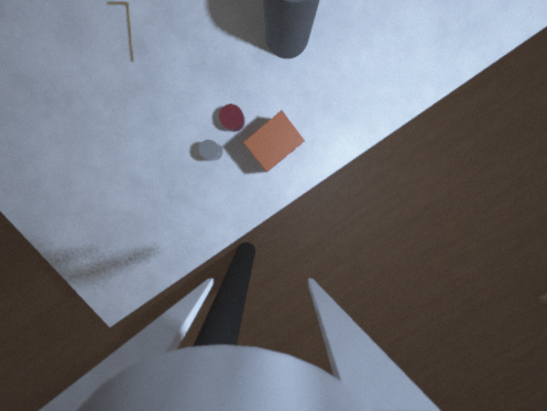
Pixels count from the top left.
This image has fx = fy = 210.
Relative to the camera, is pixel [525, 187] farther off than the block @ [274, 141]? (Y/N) Y.
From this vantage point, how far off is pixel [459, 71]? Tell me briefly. 324 mm, roughly.
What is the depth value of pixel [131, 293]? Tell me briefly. It's 376 mm away.
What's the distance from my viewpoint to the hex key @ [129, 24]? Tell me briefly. The camera is 310 mm from the hex key @ [129, 24].
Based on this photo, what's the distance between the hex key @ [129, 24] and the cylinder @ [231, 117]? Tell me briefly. About 195 mm.
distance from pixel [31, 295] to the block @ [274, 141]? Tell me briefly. I get 1499 mm.
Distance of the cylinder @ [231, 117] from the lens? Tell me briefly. That's 312 mm.
